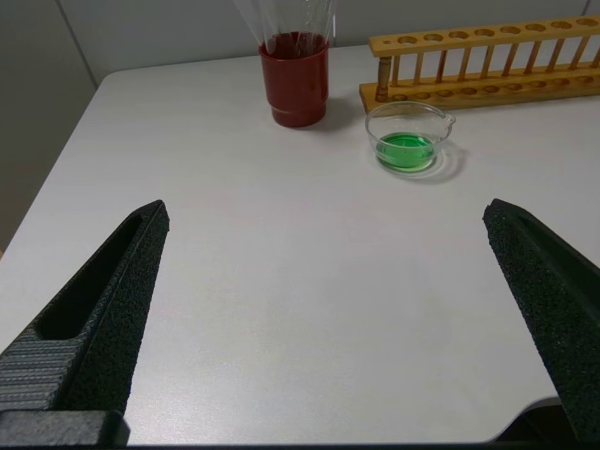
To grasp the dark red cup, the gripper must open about 7.3 centimeters.
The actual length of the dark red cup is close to 10.7 centimeters.
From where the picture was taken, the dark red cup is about 45.1 centimeters away.
